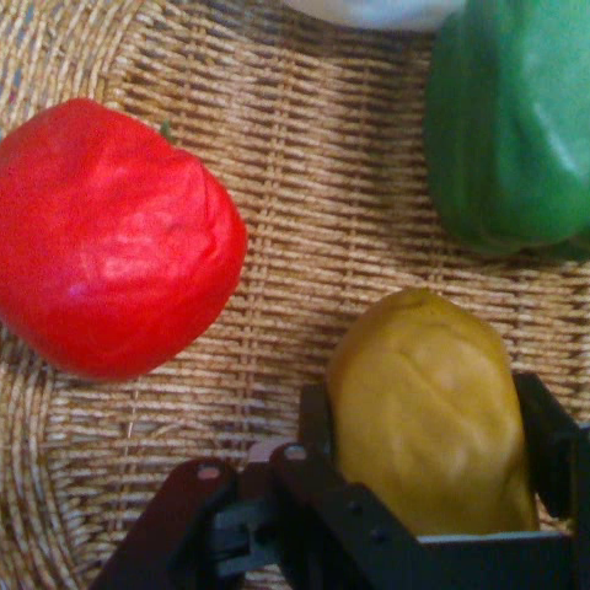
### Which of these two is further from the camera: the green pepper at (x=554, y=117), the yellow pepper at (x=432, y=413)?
The green pepper.

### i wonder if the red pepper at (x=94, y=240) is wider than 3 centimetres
Yes.

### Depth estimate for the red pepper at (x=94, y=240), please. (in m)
~0.181 metres.

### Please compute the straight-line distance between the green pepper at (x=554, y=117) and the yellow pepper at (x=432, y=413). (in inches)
~3.6 inches.

